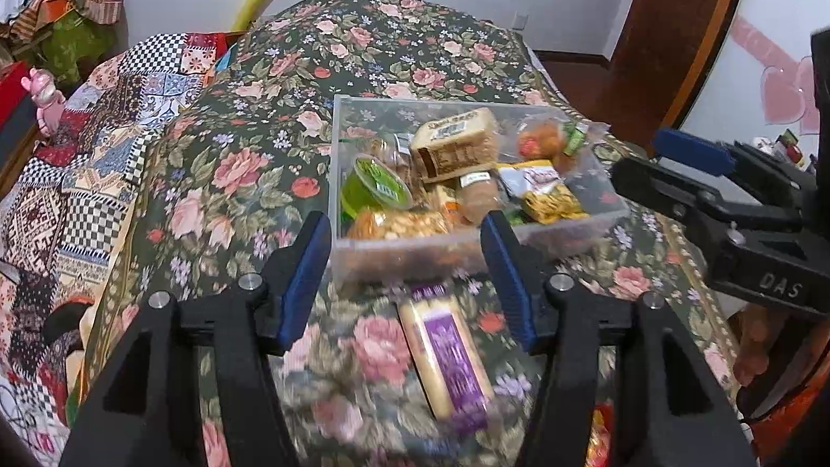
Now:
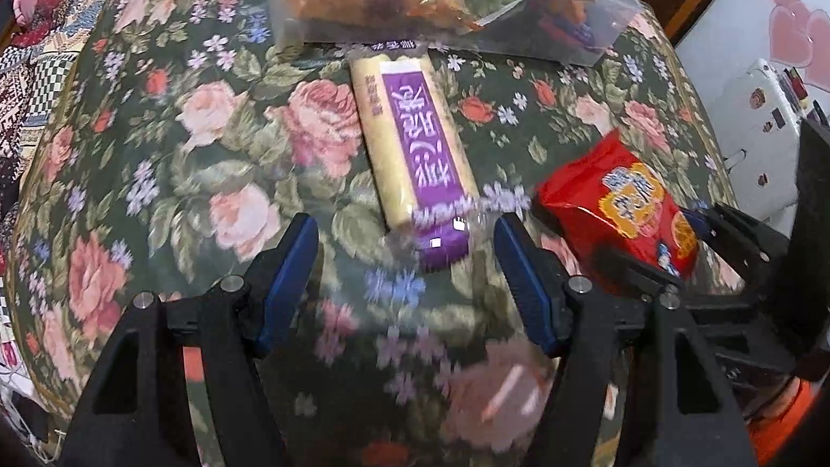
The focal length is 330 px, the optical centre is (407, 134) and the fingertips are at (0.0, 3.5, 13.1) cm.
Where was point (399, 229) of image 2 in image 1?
[442, 419]
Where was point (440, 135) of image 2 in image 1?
[466, 361]
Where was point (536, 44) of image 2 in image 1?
[538, 257]
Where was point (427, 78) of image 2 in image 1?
[455, 319]
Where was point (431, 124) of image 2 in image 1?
[460, 354]
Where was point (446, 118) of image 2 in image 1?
[470, 347]
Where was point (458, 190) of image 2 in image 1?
[479, 396]
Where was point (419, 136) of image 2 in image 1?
[452, 363]
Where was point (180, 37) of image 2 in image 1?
[248, 269]
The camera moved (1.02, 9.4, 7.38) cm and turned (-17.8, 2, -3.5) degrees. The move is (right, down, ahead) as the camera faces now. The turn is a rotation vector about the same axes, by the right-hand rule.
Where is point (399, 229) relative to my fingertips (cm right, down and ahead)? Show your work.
Same point in image 1: (442, 419)
Lens distortion: too large to triangulate
Depth by eye ~ 13.6 cm
Right of the camera = (x - centre x) * depth / focal length = (399 - 407) * 13.6 / 330 = -0.3 cm
Down from the camera = (y - centre y) * depth / focal length = (229 - 134) * 13.6 / 330 = 3.9 cm
Offset = (right, down, depth) - fingertips = (-0.3, 3.9, 13.6) - (0.0, 3.5, 13.1) = (-0.3, 0.4, 0.5) cm
If I closed now, would that point be between the fingertips? yes
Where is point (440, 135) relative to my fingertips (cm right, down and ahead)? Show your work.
Same point in image 1: (466, 361)
Lens distortion: too large to triangulate
Depth by eye ~ 15.3 cm
Right of the camera = (x - centre x) * depth / focal length = (440 - 407) * 15.3 / 330 = 1.5 cm
Down from the camera = (y - centre y) * depth / focal length = (135 - 134) * 15.3 / 330 = 0.0 cm
Offset = (right, down, depth) - fingertips = (1.5, 0.0, 15.3) - (0.0, 3.5, 13.1) = (1.5, -3.5, 2.2) cm
If I closed now, would that point be between the fingertips? no
